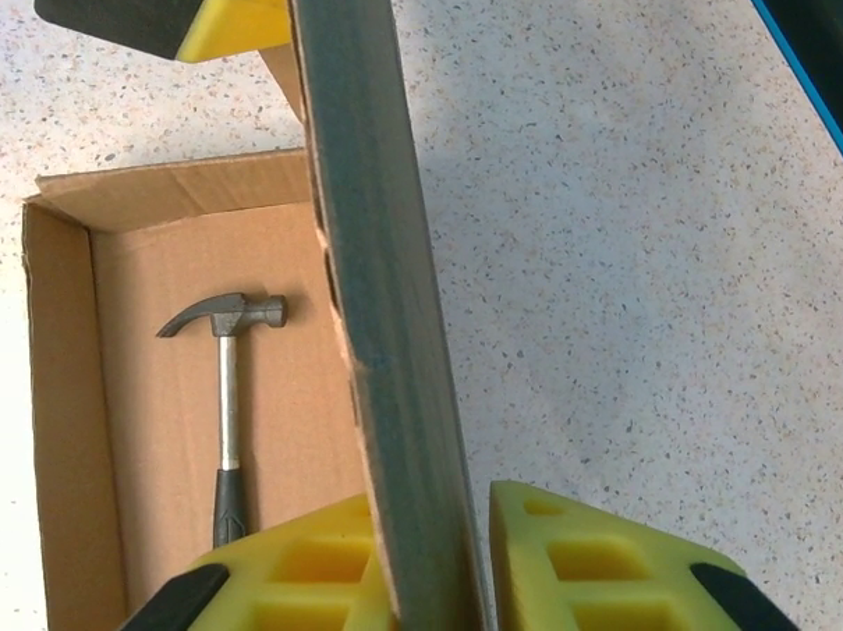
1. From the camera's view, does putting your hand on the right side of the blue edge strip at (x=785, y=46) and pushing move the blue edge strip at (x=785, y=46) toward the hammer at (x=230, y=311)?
yes
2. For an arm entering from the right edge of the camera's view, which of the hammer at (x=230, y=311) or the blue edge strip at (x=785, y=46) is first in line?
the blue edge strip
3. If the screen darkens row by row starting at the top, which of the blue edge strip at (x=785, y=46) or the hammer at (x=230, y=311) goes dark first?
the blue edge strip
